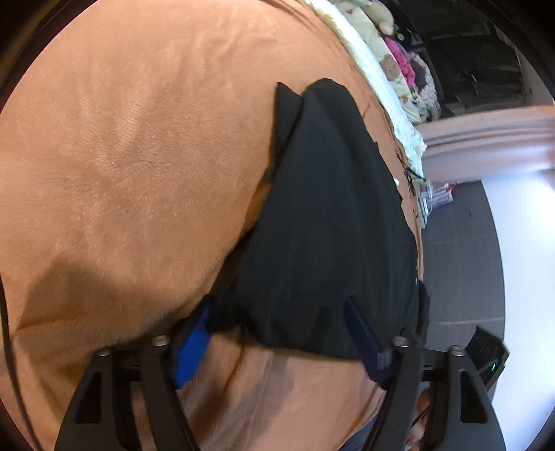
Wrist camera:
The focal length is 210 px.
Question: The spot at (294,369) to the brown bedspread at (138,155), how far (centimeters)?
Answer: 19.0 centimeters

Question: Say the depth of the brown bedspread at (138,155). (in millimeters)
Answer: 89 millimeters

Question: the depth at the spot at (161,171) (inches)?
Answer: 3.9 inches

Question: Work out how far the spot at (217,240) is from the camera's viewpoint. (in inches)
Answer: 4.8 inches

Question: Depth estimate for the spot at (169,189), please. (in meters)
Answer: 0.102 meters

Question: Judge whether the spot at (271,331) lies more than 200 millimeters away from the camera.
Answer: nope

